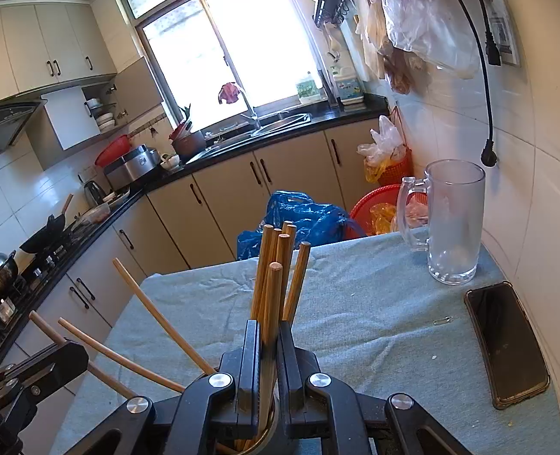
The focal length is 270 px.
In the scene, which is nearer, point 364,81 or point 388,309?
point 388,309

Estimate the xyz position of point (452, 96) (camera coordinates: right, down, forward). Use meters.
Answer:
(0.421, -0.332, 0.488)

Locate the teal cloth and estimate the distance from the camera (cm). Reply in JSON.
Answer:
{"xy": [376, 306], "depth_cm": 32.2}

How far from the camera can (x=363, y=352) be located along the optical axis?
0.27 metres

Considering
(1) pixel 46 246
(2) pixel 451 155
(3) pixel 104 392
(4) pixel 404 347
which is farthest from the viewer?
(1) pixel 46 246

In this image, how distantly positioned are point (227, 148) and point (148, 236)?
0.68 metres

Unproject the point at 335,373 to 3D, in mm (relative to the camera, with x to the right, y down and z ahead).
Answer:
(64, 160, 259)

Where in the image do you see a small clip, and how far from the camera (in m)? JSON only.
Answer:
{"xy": [443, 319], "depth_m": 0.265}

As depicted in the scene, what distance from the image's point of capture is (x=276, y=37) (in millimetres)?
1481

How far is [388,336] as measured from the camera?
0.28 m

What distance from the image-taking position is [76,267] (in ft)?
2.94

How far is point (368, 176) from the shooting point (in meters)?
1.07

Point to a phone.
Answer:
[505,345]

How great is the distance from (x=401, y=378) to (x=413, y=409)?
0.22 meters

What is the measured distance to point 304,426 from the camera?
60mm

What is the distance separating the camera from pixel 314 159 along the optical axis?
1.28m

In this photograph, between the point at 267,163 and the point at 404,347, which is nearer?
the point at 404,347

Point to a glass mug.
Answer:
[455,225]

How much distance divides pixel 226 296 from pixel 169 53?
1993 mm

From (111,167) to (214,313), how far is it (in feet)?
4.71

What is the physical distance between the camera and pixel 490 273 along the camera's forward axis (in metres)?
0.28
